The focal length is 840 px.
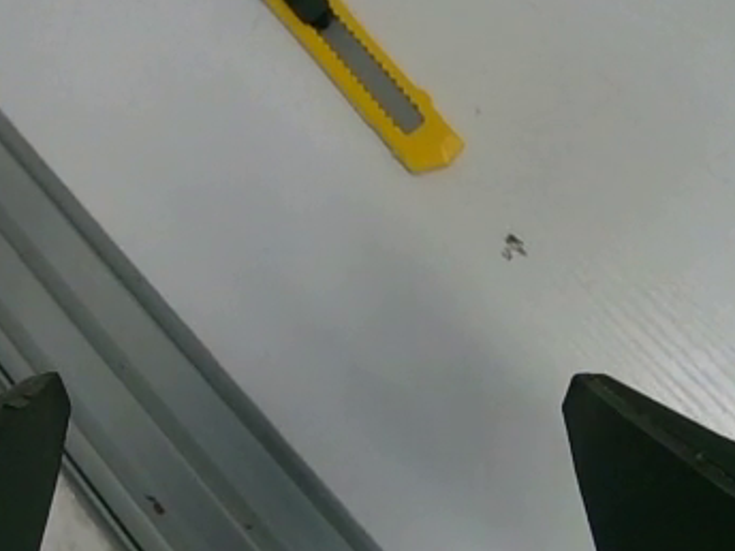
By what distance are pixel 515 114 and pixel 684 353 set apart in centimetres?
10.8

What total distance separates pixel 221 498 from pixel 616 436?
247 millimetres

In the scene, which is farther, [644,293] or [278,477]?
[278,477]

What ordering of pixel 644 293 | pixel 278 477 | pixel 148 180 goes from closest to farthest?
pixel 644 293, pixel 278 477, pixel 148 180

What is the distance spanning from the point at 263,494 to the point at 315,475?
2.8 centimetres

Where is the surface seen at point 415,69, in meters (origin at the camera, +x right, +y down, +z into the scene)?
(0.019, -0.083, 0.339)

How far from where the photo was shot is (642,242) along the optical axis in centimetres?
31.0

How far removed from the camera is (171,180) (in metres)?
0.36

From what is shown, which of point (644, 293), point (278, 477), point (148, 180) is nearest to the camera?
point (644, 293)

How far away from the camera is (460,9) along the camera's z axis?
339 millimetres

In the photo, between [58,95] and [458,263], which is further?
[58,95]

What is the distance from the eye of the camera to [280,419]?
0.33 meters

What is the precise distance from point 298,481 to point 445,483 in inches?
2.38

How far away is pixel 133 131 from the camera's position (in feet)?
1.20

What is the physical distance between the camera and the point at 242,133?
353 millimetres

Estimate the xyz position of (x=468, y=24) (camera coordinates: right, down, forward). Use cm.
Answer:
(4.0, -10.1, 33.7)

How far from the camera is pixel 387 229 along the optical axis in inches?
13.07

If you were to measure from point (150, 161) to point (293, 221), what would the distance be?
2.86 inches

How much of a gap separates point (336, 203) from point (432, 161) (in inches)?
1.66

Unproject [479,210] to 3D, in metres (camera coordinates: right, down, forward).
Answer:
(0.043, -0.025, 0.325)

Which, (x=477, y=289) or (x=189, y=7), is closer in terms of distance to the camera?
(x=477, y=289)

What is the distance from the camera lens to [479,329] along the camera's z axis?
0.32m

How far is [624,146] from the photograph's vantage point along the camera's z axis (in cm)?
31.6
